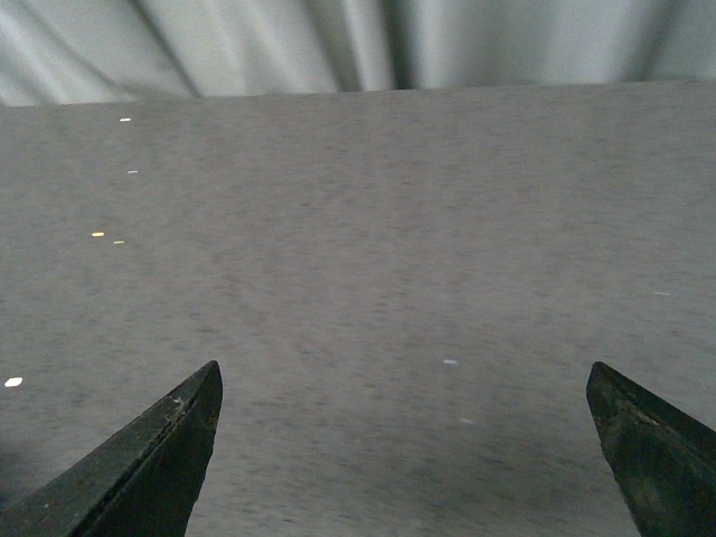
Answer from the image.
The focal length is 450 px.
Input: For this image, determine the depth of pixel (252, 181).
Output: 39.4 centimeters
Input: camera to pixel (574, 237) distance pls
Output: 30.9 centimeters
Input: What's the camera depth reading for pixel (444, 78)?
Output: 42.0 centimeters
Input: How far away from the viewer does pixel (404, 109) sit?
Output: 40.8 centimeters
Input: Would pixel (251, 384) be farther from the viewpoint than pixel (188, 35)? (Y/N)
Output: N
Input: how far away is pixel (151, 217) from the camera in this shot
Output: 39.3 centimeters
